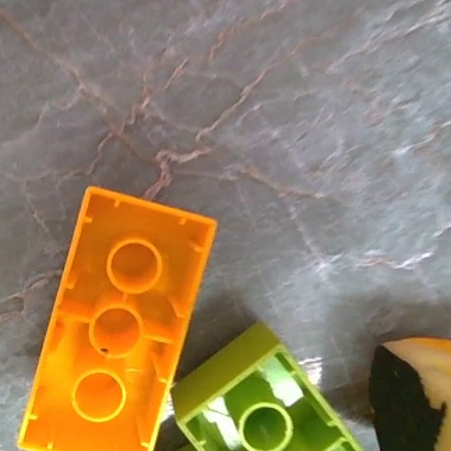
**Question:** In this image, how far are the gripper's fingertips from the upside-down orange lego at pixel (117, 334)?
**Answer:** 4.0 centimetres from the fingertips.

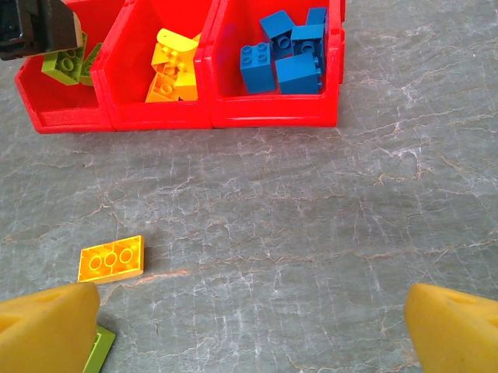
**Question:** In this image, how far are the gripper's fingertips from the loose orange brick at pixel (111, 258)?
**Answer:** 22.8 centimetres from the fingertips.

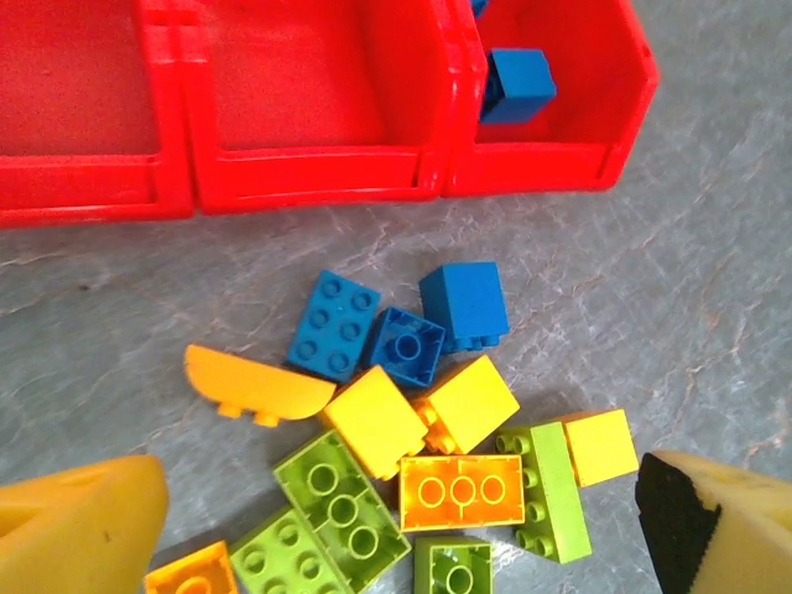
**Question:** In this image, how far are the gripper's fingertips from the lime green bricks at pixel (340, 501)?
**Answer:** 13.7 centimetres from the fingertips.

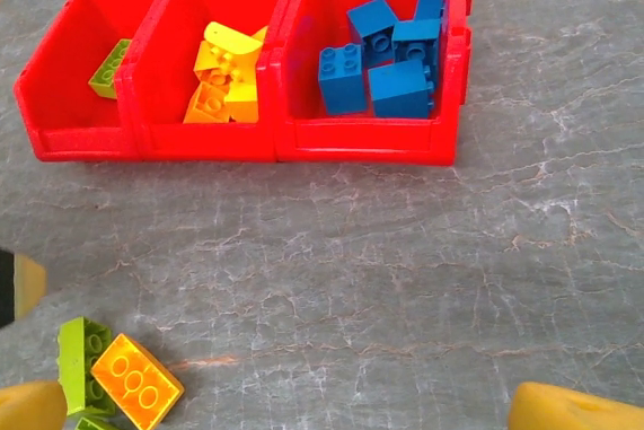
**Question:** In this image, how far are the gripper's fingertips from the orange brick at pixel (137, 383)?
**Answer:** 21.5 centimetres from the fingertips.

